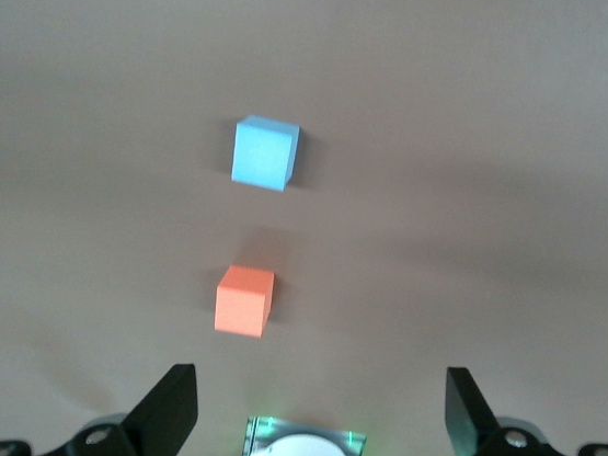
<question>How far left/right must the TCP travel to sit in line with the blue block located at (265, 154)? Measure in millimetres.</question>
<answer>Left 80 mm.</answer>
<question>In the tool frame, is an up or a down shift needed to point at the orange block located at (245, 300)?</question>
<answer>Down.</answer>
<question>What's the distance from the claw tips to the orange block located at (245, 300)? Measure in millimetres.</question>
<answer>383 mm.</answer>
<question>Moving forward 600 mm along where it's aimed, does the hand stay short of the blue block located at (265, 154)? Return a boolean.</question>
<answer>False</answer>
